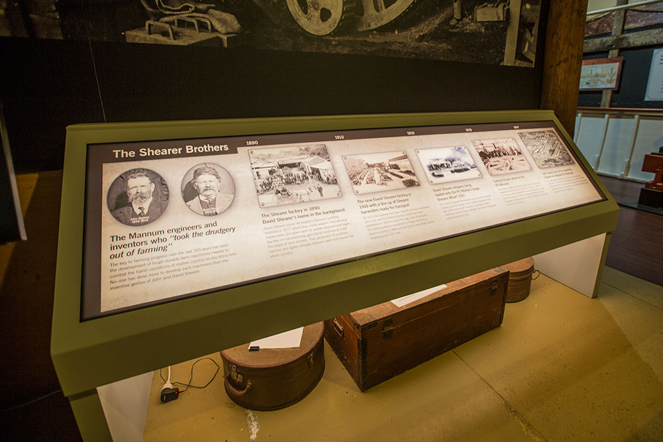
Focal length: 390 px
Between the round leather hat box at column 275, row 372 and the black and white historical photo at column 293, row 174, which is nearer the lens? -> black and white historical photo
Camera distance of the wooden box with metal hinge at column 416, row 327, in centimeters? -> 160.7
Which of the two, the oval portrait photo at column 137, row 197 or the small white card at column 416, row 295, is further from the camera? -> small white card
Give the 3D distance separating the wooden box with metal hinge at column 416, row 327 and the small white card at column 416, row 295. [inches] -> 5.0
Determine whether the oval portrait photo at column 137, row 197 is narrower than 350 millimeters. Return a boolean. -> True
